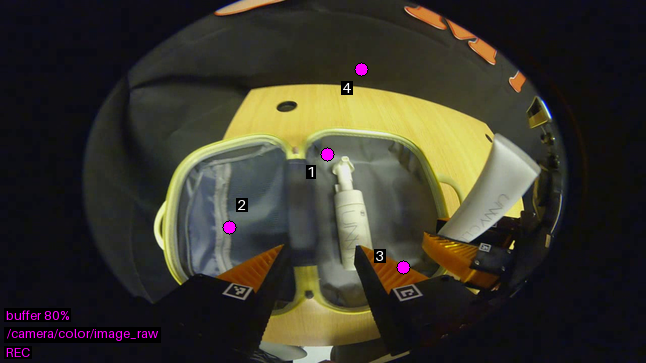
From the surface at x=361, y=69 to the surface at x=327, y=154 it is 35.1 cm.
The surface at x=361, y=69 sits 35.1 cm from the camera.
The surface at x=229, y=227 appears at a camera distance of 20.1 cm.
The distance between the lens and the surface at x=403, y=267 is 9.5 cm.
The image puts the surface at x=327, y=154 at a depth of 27.4 cm.
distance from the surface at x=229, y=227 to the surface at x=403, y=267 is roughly 22.6 cm
